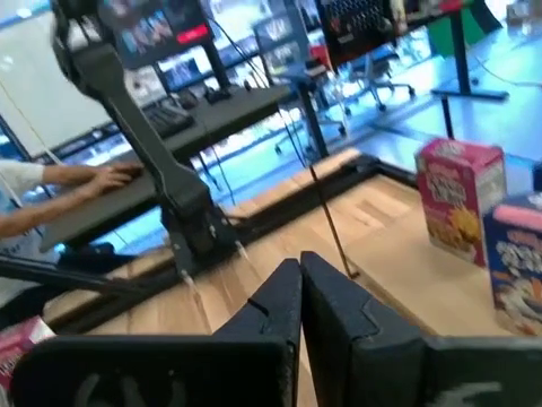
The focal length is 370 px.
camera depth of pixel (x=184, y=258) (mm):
677
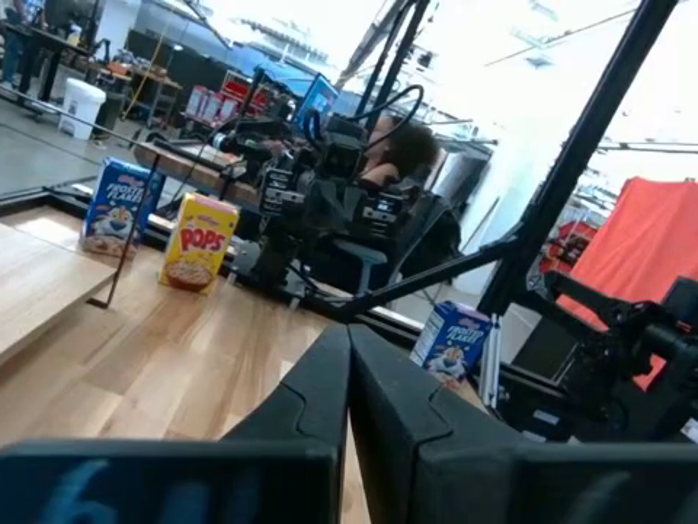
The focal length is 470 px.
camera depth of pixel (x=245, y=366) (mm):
516
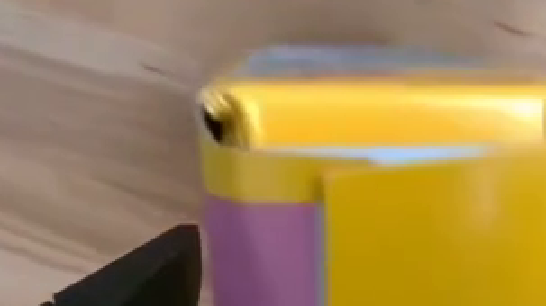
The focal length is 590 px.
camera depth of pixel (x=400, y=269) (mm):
60
